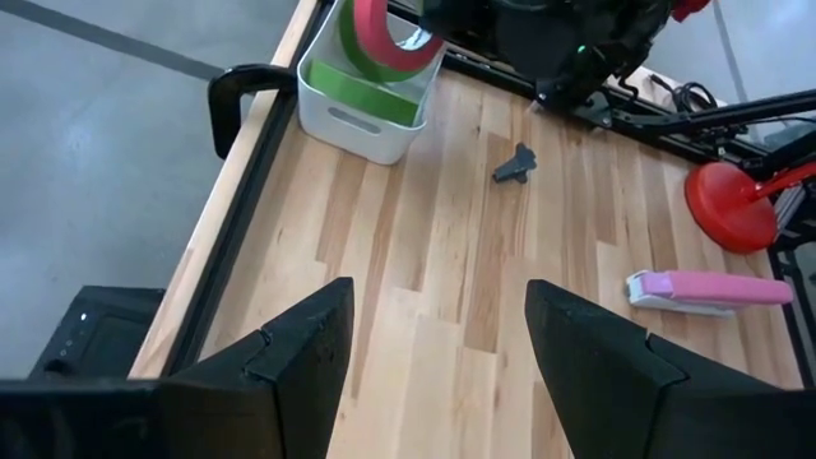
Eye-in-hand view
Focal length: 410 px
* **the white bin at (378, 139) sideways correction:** left by 0.05 metres
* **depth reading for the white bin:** 0.45 metres
